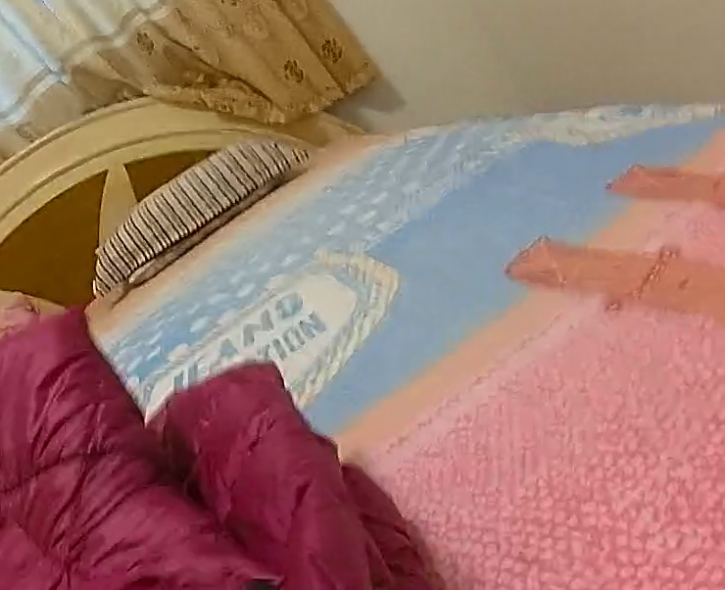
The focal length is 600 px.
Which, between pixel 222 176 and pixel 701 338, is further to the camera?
pixel 222 176

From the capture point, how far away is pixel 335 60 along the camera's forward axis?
6.079 ft

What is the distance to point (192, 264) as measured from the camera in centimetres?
125.2

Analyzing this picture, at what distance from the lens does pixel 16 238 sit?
1615mm

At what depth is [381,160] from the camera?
3.624 feet

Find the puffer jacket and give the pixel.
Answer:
[65,540]

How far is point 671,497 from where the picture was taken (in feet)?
0.615

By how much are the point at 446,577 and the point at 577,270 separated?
0.758 ft

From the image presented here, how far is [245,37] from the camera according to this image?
1.739m

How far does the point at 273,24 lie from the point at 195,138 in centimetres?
44.2

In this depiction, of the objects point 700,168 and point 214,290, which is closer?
point 700,168

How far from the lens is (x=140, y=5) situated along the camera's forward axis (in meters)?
1.664

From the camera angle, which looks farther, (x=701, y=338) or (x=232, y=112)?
(x=232, y=112)

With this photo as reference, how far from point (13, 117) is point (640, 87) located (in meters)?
1.825

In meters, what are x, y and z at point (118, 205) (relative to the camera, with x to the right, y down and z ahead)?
(-0.714, -0.295, 1.705)

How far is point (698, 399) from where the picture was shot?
0.725 ft

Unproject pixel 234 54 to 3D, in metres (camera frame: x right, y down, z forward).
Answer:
(-0.365, -0.755, 1.734)

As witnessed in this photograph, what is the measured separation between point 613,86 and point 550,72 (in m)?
0.277
